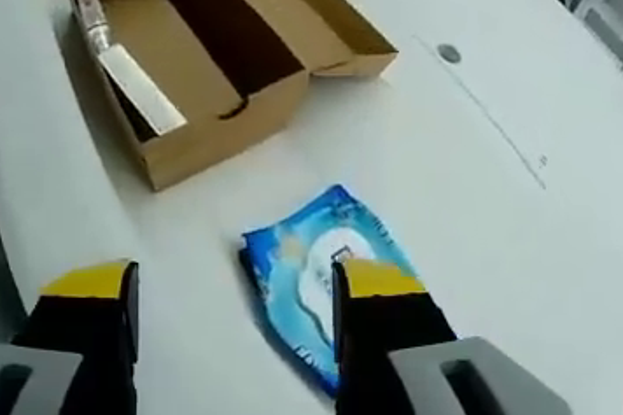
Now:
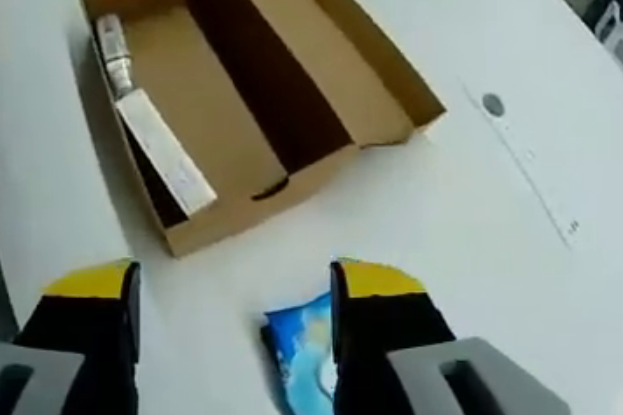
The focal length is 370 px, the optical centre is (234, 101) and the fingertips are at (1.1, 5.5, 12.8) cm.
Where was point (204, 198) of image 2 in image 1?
[175, 123]
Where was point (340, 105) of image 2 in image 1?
[294, 44]
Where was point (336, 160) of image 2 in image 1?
[295, 95]
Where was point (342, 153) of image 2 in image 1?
[295, 81]
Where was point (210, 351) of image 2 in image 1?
[193, 275]
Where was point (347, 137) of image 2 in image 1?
[299, 65]
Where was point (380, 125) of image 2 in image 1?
[328, 55]
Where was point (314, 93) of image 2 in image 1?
[271, 36]
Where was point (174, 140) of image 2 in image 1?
[148, 81]
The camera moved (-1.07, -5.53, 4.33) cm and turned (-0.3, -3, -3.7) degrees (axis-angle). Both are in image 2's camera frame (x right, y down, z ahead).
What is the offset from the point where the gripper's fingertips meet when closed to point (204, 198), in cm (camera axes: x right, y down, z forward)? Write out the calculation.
Match in image 1: (175, 123)
Lens distortion: small
Without the rotation = (175, 123) rotated by (0.3, 3, 3.7) degrees = (193, 118)
Parallax in y = 118 - 198 = -80 px
Pixels from centre = 118 - 101 = 17 px
Depth = (focal length * move down - pixels from centre * move ahead) / parallax = (370 * (-5.53) - 17 * 4.33) / (-80) = (-2046.1 - 73.61) / (-80) = -2119.71 / (-80) = 26.5 cm
Right of the camera: about -2.2 cm
Down from the camera: about 7.1 cm
From the fingertips = (right, down, depth) - fingertips = (-2.2, 7.1, 26.5) - (1.1, 5.5, 12.8) = (-3.3, 1.6, 13.7) cm
Would the fingertips close on that exact spot? no
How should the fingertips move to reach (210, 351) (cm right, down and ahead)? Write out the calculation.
Match in image 1: (193, 275)
Lens distortion: too large to triangulate
Depth by eye: about 25.0 cm
Right of the camera: about -1.9 cm
Down from the camera: about 20.3 cm
From the fingertips = (right, down, depth) - fingertips = (-1.9, 20.3, 25.0) - (1.1, 5.5, 12.8) = (-3.0, 14.8, 12.2) cm
Would the fingertips close on that exact spot? no
